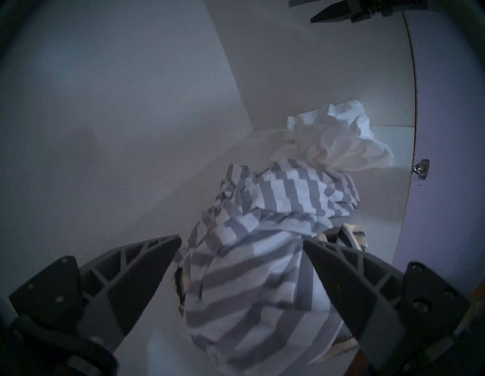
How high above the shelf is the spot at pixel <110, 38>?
Around 42 centimetres
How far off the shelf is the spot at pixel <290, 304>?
Around 6 centimetres
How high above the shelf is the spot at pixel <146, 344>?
Around 0 centimetres
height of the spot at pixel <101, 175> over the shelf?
Around 15 centimetres
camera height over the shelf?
Around 22 centimetres
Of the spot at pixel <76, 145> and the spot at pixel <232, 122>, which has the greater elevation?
The spot at pixel <76, 145>
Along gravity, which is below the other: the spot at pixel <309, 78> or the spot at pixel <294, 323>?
The spot at pixel <294, 323>
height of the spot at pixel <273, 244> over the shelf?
Around 7 centimetres
